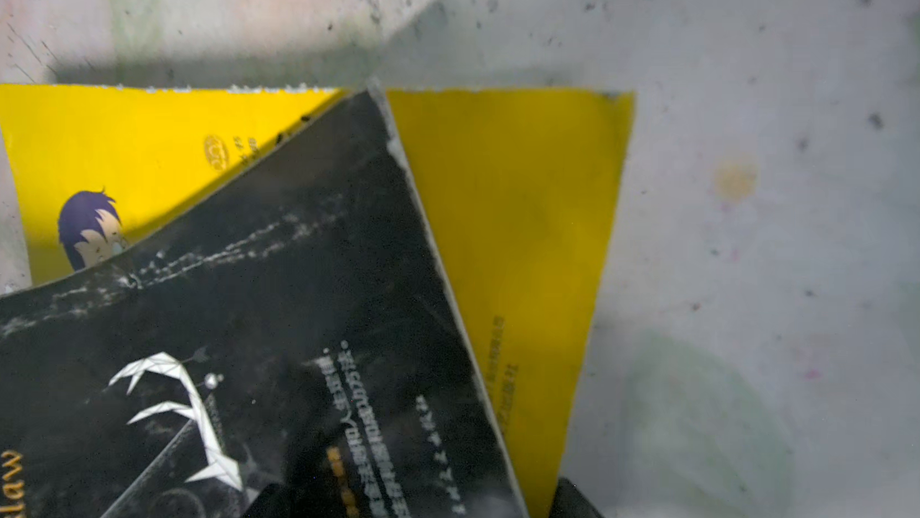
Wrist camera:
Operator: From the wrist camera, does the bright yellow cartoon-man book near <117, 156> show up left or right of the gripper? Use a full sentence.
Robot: Compared with the jaws, the bright yellow cartoon-man book near <117, 156> is off to the left.
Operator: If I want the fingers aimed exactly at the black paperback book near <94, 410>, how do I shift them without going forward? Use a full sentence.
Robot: To face the black paperback book near <94, 410> head-on, the hand should translate 8.5 cm left and 1.3 cm up.
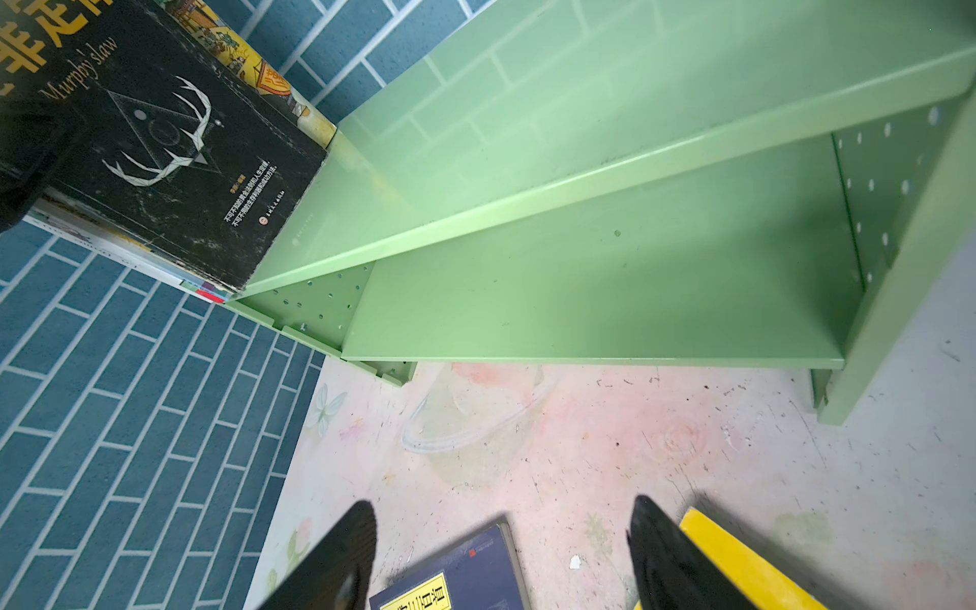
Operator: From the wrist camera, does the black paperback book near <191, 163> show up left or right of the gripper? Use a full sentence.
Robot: Compared with the jaws, the black paperback book near <191, 163> is off to the left.
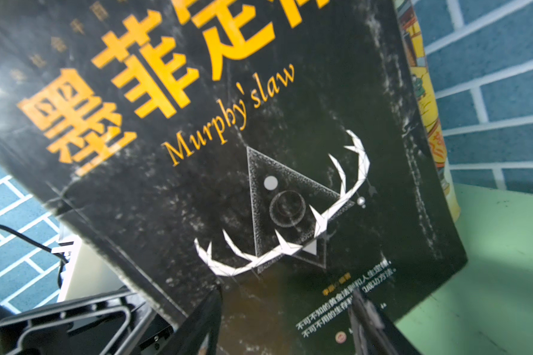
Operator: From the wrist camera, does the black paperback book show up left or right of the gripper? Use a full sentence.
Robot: Compared with the jaws, the black paperback book is off to the left.
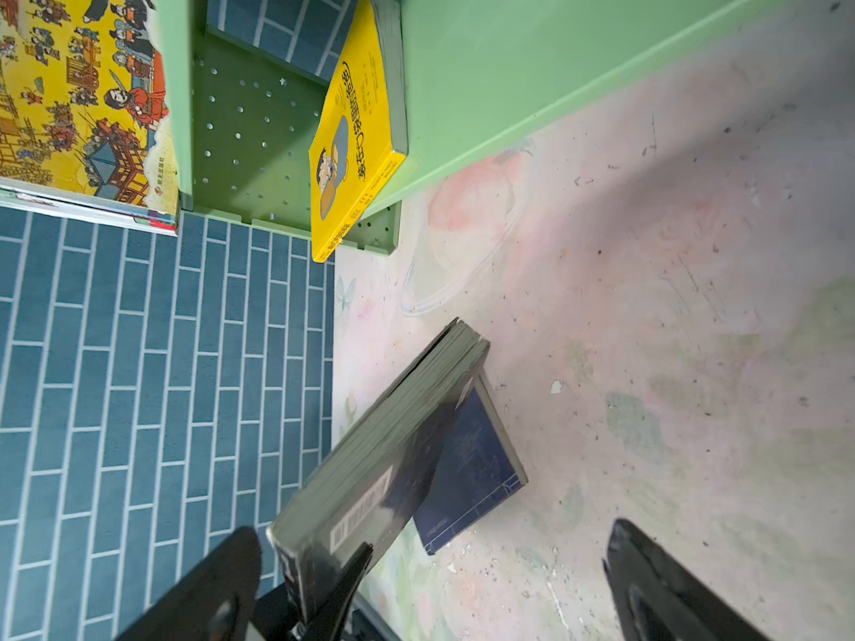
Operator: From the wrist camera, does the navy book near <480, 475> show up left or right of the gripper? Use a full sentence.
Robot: Compared with the jaws, the navy book near <480, 475> is off to the right.
